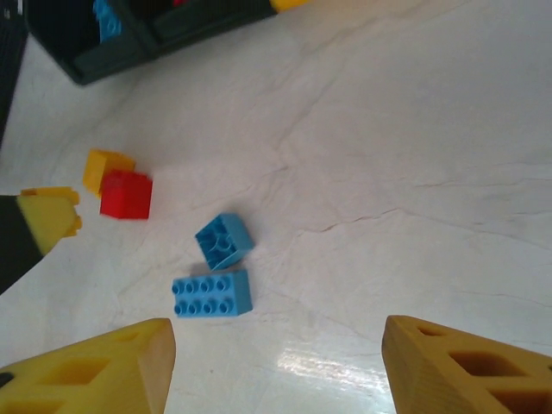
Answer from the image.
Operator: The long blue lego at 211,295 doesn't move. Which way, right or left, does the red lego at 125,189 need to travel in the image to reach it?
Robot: right
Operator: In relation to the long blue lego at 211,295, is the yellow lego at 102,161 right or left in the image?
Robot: left
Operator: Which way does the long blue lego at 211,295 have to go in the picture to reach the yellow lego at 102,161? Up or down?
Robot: up
